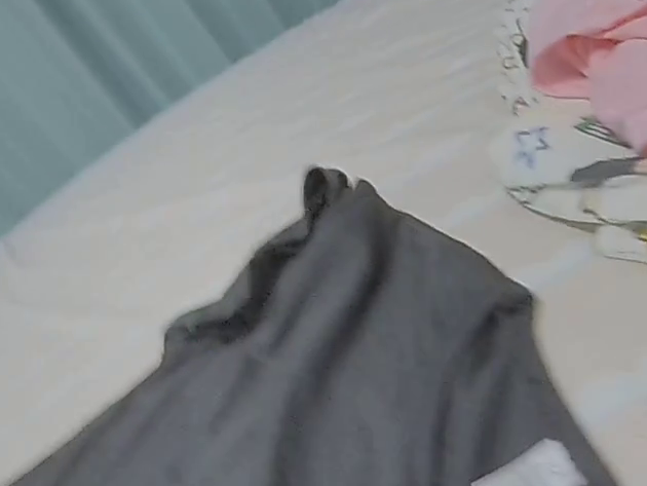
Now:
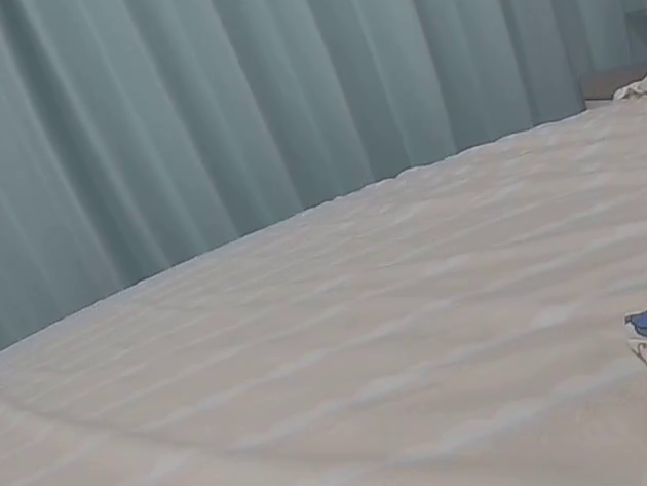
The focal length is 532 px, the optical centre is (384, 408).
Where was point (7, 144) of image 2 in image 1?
[1, 28]
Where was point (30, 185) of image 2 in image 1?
[30, 59]
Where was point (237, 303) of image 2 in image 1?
[245, 107]
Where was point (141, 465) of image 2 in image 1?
[201, 205]
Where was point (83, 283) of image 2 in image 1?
[95, 137]
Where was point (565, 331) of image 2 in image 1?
[466, 70]
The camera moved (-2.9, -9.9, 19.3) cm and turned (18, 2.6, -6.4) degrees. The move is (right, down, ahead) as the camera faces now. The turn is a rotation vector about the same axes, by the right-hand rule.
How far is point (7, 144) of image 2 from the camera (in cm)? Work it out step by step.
Match in image 1: (1, 28)
Lens distortion: too large to triangulate
Depth ≈ 108.5 cm
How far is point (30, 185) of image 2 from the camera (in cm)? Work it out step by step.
Match in image 1: (30, 59)
Lens distortion: too large to triangulate
Depth ≈ 114.7 cm
